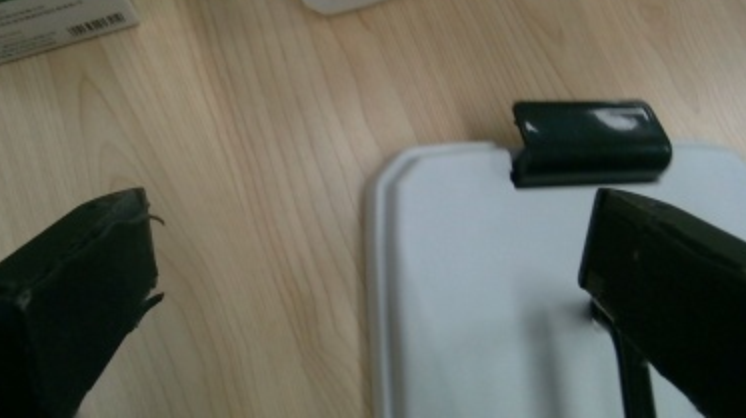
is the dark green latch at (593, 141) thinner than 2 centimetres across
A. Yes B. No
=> B.
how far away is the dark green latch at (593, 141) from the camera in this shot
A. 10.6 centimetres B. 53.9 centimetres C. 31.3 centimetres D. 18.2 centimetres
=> D.
